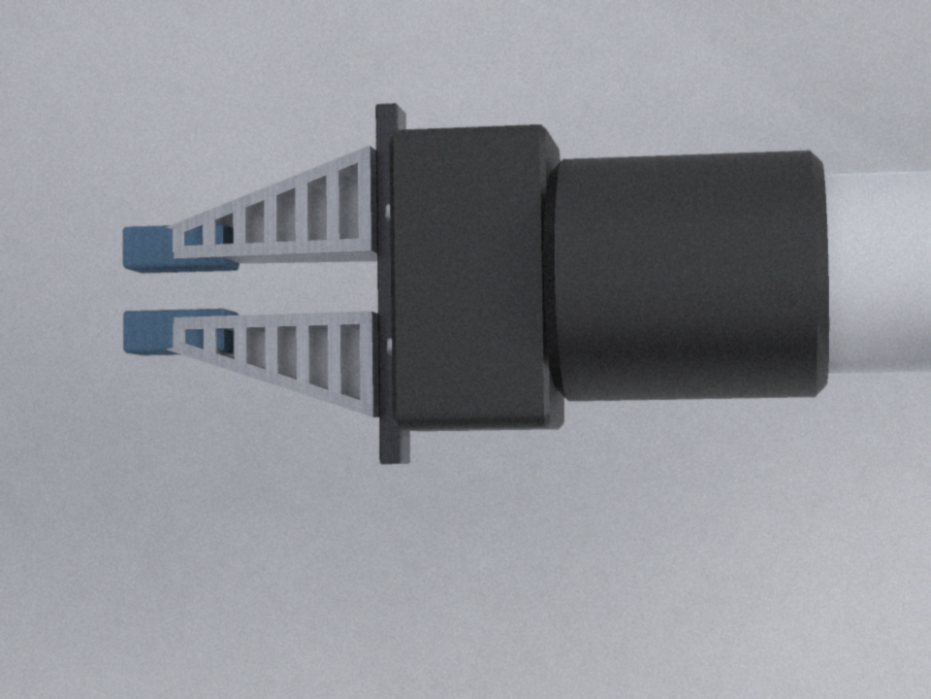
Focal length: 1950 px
Q: Using depth, how far is the spot at (516,168) from the spot at (440,68)?
(a) 581 mm
(b) 2131 mm
(c) 1113 mm
(d) 303 mm
A: (d) 303 mm
Q: Relative to the spot at (626,274), how far back does the spot at (440,68) sit?
(a) 96 mm
(b) 142 mm
(c) 311 mm
(d) 210 mm
A: (c) 311 mm
Q: Check if the spot at (877,200) is closer to camera than the spot at (576,146).
(a) Yes
(b) No
A: (a) Yes
Q: Pick the nearer of the spot at (516,168) and the spot at (319,459).
(a) the spot at (516,168)
(b) the spot at (319,459)
A: (a) the spot at (516,168)
Q: How far away from the viewer does the spot at (295,200) sit?
(a) 331 mm
(b) 502 mm
(c) 1160 mm
(d) 763 mm
A: (b) 502 mm
